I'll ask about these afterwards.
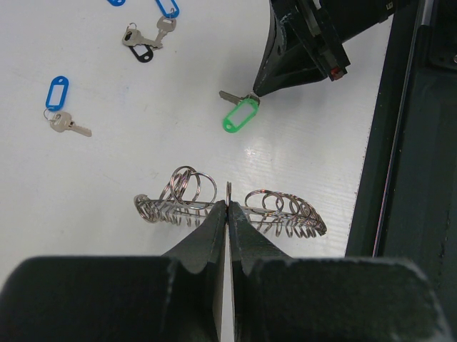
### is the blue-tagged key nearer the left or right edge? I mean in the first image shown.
left

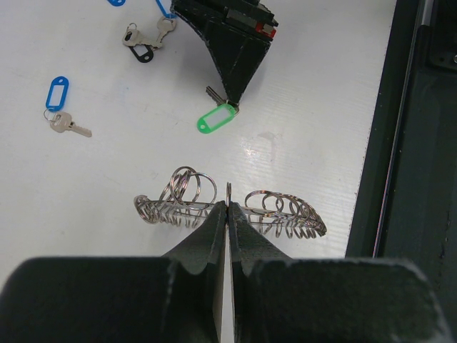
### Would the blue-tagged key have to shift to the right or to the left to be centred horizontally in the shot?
right

